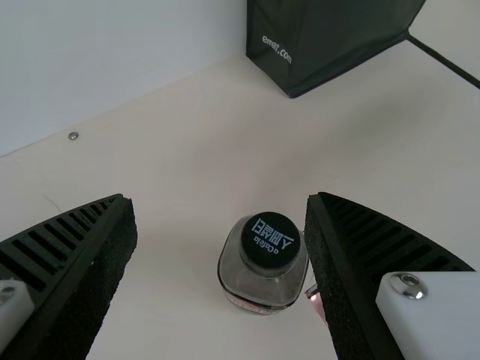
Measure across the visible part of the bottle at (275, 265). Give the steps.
Actual span ≈ 6.3 cm
Edges: (223, 248), (305, 276)
Apparent span = sqrt((305 - 223)^2 + (276 - 248)^2) = 87 px
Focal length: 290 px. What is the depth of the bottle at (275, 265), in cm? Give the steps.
Depth = focal length * actual span / apparent span = 290 * 6.3 / 87 = 21.0 cm
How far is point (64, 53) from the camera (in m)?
0.352
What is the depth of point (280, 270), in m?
0.179
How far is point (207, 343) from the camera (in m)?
0.300
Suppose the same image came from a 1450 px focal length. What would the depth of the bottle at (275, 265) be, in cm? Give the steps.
Depth = focal length * actual span / apparent span = 1450 * 6.3 / 87 = 105.0 cm
